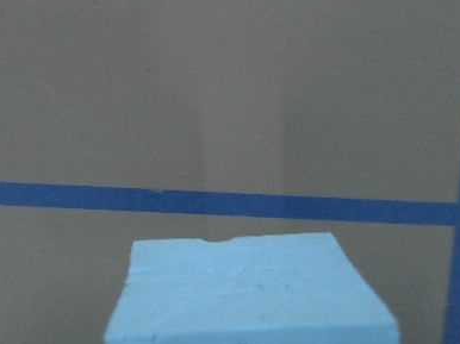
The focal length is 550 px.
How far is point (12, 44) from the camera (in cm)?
22.9
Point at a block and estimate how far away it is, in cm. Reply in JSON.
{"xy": [248, 318], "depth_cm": 12.6}
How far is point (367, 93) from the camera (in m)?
0.23
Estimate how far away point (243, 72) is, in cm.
23.0
